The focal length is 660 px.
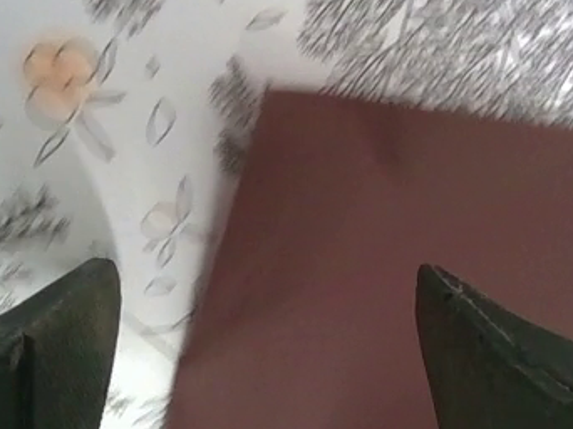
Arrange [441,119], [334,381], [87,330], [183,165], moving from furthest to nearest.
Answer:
[334,381] > [441,119] > [183,165] > [87,330]

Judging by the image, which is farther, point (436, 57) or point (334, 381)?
point (334, 381)

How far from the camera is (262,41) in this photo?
143mm

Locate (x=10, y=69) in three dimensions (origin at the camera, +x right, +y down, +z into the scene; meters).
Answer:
(-0.054, -0.028, 0.125)

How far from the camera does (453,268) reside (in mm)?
198

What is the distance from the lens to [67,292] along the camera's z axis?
0.392ft

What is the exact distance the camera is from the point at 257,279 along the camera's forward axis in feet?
0.56

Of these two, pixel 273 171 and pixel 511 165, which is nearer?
pixel 273 171

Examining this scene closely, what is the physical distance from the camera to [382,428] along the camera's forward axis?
0.712 ft

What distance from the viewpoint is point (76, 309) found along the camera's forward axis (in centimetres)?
11.7

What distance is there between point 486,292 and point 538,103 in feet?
0.20

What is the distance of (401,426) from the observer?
22.1 cm

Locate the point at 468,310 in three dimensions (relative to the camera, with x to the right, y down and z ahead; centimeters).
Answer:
(3.0, 1.6, 11.2)

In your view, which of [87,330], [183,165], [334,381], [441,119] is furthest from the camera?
[334,381]

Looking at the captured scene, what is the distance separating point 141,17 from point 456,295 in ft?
0.27

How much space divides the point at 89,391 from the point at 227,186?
56 millimetres

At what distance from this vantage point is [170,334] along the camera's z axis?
16.7 cm

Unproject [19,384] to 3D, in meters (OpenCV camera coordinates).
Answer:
(-0.037, 0.024, 0.090)

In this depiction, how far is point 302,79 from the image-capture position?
0.15 metres

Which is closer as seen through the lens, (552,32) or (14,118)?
(14,118)

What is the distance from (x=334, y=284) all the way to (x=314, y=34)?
6.9 centimetres

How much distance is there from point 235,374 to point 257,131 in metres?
0.07

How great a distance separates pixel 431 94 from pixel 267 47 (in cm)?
4.8
